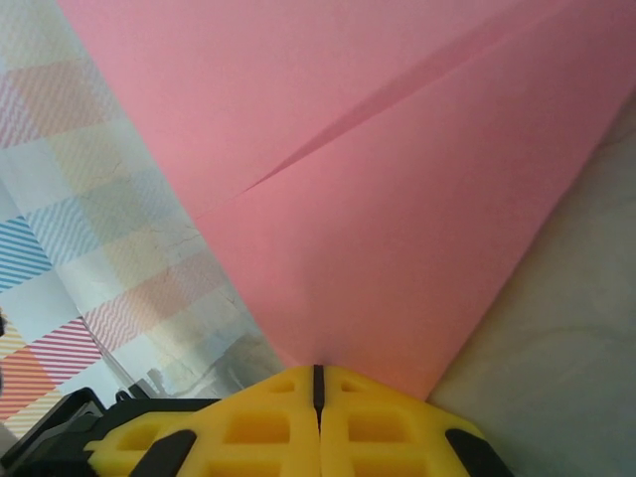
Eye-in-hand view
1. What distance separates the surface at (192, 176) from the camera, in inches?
3.8 inches
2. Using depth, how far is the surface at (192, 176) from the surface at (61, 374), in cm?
63.9 centimetres
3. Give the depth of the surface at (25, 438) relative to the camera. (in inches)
5.0 inches
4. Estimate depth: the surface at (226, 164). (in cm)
8.3 centimetres
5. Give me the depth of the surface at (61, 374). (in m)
0.584 metres
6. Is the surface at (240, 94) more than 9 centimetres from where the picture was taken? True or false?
False
